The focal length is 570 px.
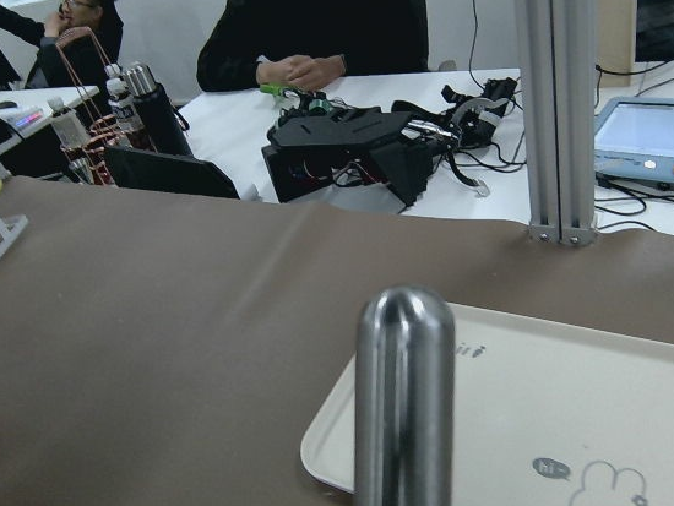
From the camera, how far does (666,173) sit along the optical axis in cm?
79.8

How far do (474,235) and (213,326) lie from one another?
0.333m

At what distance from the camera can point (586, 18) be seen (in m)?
0.475

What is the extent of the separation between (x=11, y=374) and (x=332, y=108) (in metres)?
0.712

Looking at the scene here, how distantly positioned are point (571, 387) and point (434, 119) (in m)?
0.683

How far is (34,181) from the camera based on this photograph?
1.215 metres

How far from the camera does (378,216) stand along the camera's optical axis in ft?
2.534

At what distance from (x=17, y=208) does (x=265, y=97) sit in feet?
2.257

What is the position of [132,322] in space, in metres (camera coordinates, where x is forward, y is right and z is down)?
(0.734, -0.261, 0.090)

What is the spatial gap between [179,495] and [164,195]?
60.7 cm

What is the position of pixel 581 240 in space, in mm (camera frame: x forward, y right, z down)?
(612, 267, -13)

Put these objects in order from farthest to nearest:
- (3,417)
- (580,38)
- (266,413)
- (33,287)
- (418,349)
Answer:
(33,287), (3,417), (266,413), (580,38), (418,349)

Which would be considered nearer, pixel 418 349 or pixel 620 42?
pixel 418 349

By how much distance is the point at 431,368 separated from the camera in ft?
0.323

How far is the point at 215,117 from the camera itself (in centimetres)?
152.8

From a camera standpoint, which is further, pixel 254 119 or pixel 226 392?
pixel 254 119

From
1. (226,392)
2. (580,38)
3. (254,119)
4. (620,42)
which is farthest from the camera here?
(254,119)

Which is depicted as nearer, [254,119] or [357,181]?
[357,181]

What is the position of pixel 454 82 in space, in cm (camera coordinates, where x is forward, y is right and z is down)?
(129.2, 26.9, -39.1)

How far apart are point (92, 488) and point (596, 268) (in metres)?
0.545

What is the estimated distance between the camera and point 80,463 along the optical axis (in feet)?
1.881

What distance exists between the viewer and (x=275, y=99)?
1505mm

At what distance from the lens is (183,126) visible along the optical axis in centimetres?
132.8
